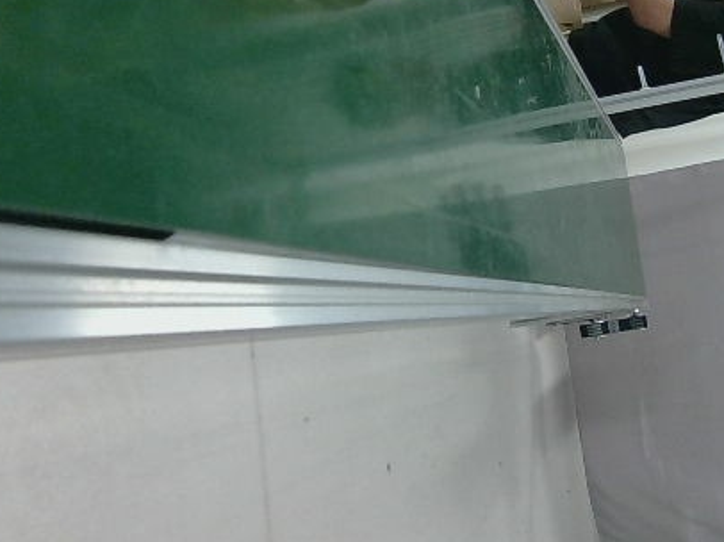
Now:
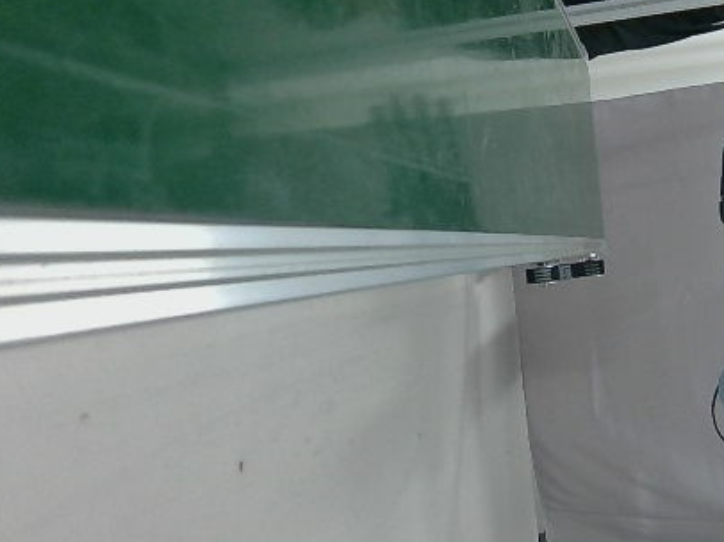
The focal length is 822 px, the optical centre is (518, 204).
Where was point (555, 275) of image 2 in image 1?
[605, 329]
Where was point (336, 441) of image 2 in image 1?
[444, 459]
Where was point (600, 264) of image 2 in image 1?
[643, 319]
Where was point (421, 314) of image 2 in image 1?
[497, 364]
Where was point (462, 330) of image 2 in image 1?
[528, 379]
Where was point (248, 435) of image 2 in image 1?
[391, 445]
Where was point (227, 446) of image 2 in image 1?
[379, 451]
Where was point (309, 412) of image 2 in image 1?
[426, 434]
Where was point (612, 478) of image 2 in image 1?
[664, 516]
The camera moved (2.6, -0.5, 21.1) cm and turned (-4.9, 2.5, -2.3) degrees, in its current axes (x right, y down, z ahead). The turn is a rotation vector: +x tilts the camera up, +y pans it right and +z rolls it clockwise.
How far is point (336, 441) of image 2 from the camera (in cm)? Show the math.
In image 1: (444, 459)
Lens distortion: small
Corrected for the turn = (444, 459) rotated by (4.9, -2.5, 2.3) degrees = (401, 381)
Shift in x = 401 - 336 = 65 px
Pixels from centre = 401 - 518 = -117 px
Depth = (focal length * move right - pixels from centre * move ahead) / shift = (822 * 2.6 - (-117) * 21.1) / 65 = (2137.2 - (-2468.7)) / 65 = 4605.9 / 65 = 70.9 cm
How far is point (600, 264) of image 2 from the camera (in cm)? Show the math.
In image 1: (643, 319)
Lens distortion: small
Corrected for the turn = (643, 319) rotated by (4.9, -2.5, 2.3) degrees = (602, 252)
Shift in y = 252 - 264 = -12 px
Pixels from centre = 252 - 204 = 48 px
Depth = (focal length * move down - pixels from centre * move ahead) / shift = (822 * (-0.5) - 48 * 21.1) / (-12) = (-411 - 1012.8) / (-12) = -1423.8 / (-12) = 118.6 cm
